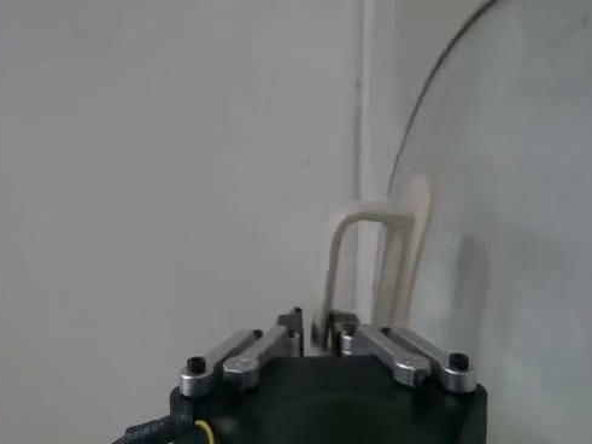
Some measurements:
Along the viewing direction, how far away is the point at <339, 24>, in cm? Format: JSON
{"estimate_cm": 53.4}
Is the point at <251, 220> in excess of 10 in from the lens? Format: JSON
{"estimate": true}
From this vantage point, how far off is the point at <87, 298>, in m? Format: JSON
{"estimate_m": 0.606}
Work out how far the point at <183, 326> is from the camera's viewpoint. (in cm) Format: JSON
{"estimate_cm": 61.5}
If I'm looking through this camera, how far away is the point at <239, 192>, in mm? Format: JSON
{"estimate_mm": 576}
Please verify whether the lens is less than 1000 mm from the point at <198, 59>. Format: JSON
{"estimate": true}
